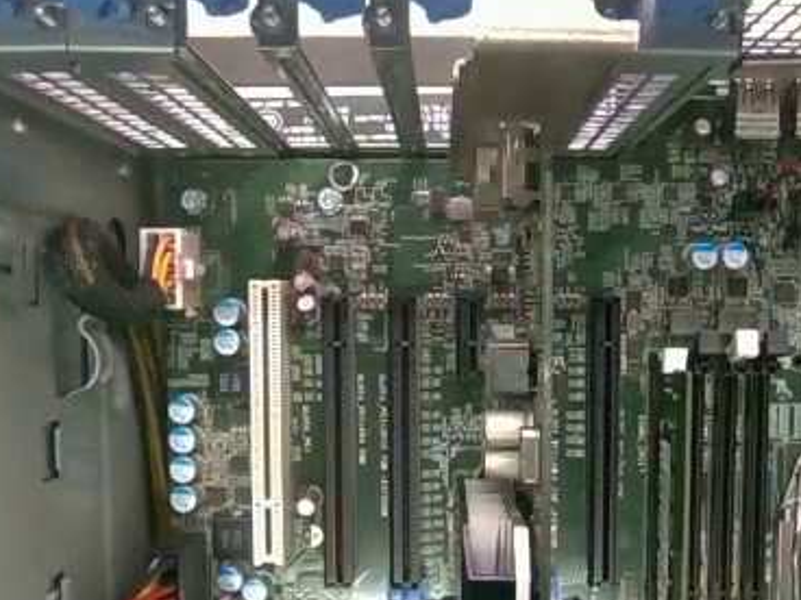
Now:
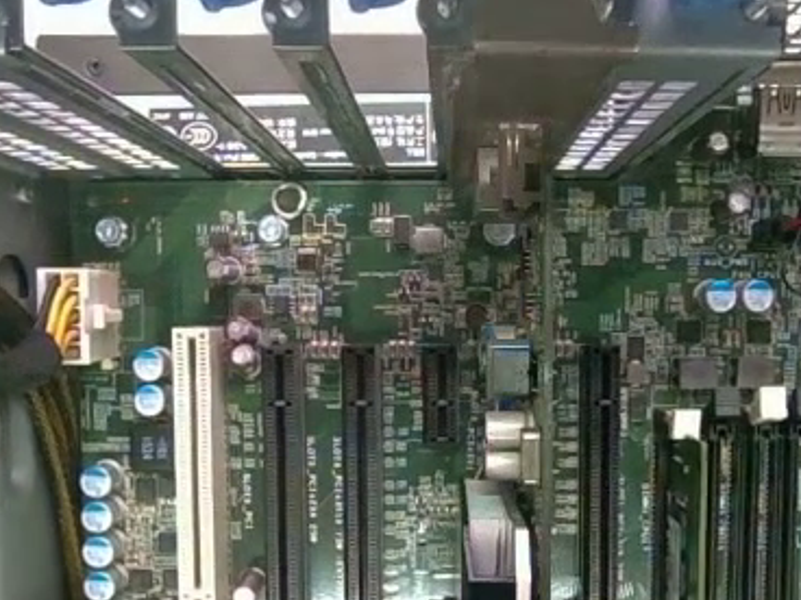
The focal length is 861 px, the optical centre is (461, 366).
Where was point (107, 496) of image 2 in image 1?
[190, 423]
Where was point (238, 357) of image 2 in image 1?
[302, 305]
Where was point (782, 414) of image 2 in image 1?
[755, 351]
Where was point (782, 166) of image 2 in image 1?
[756, 147]
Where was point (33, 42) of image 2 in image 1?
[192, 43]
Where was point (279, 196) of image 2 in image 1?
[335, 172]
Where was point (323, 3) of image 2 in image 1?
[405, 15]
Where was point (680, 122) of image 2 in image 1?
[663, 112]
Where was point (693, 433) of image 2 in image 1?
[681, 367]
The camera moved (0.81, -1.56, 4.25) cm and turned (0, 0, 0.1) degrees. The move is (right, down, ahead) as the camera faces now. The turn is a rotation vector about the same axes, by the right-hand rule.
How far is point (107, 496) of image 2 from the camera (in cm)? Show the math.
Match in image 1: (190, 423)
Lens distortion: small
Corrected for the turn = (190, 423) rotated by (0, 0, -0.1) degrees = (190, 423)
Parallax in x = 190 - 107 = 83 px
Pixels from centre = 190 - 461 = -271 px
Depth = (focal length × move right - pixels from centre × move ahead) / parallax = (861 × 0.81 - (-271) × 4.25) / 83 = (697.41 - (-1151.75)) / 83 = 1849.16 / 83 = 22.3 cm
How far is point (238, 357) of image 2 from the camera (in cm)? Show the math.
Match in image 1: (302, 305)
Lens distortion: small
Corrected for the turn = (302, 305) rotated by (0, 0, -0.1) degrees = (302, 305)
Parallax in x = 302 - 238 = 64 px
Pixels from centre = 302 - 461 = -159 px
Depth = (focal length × move right - pixels from centre × move ahead) / parallax = (861 × 0.81 - (-159) × 4.25) / 64 = (697.41 - (-675.75)) / 64 = 1373.16 / 64 = 21.5 cm
